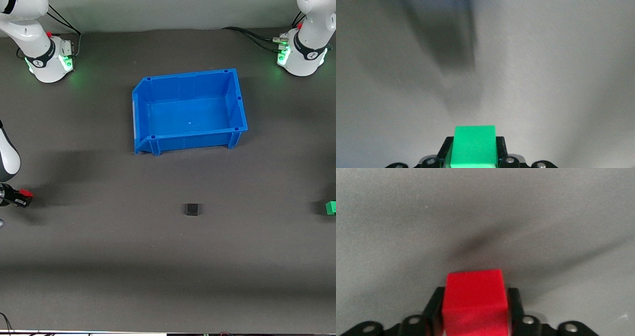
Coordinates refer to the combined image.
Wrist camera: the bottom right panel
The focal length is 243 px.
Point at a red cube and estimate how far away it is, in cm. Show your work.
Position in the image: (475, 313)
Edge pixels: (442, 316), (508, 310)
Apparent span = √((508 - 442)² + (316 - 310)²) = 66 px
Real span ≈ 3.6 cm
Depth = focal length × real span / apparent span = 243 × 3.6 / 66 = 13.3 cm
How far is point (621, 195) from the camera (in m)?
0.145
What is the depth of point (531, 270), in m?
0.157
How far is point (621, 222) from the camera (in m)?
0.151
